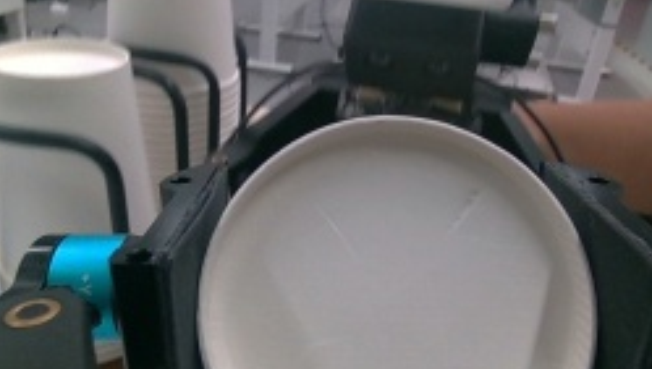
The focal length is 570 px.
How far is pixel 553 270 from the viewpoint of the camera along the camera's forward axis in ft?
0.271

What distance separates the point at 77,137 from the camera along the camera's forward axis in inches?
7.69

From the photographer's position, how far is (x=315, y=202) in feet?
0.288

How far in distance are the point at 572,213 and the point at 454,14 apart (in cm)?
9.0

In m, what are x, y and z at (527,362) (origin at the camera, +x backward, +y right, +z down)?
(-0.079, 0.028, 0.025)

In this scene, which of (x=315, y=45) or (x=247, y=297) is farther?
(x=315, y=45)

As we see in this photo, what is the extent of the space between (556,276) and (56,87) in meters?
0.185

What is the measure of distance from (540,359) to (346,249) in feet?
0.103

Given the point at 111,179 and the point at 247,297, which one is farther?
the point at 111,179

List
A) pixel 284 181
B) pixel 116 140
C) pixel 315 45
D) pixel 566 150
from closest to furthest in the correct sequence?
pixel 284 181 < pixel 116 140 < pixel 566 150 < pixel 315 45

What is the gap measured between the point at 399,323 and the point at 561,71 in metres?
3.542

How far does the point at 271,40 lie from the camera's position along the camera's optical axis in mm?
2757

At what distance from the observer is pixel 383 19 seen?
0.550 ft

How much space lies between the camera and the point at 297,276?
84 millimetres

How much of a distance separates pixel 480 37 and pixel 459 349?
0.120 metres

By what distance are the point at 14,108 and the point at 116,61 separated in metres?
0.042

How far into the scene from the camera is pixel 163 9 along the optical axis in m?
0.280

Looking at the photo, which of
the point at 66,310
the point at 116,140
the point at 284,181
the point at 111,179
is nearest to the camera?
the point at 66,310

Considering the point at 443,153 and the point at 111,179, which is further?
the point at 111,179

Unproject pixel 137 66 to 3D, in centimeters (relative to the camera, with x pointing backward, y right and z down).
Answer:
(-26.5, -8.8, -5.5)

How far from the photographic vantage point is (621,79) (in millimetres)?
3354

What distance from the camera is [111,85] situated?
0.219 metres

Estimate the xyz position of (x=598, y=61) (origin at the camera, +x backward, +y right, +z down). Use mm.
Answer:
(-2736, 1318, -596)
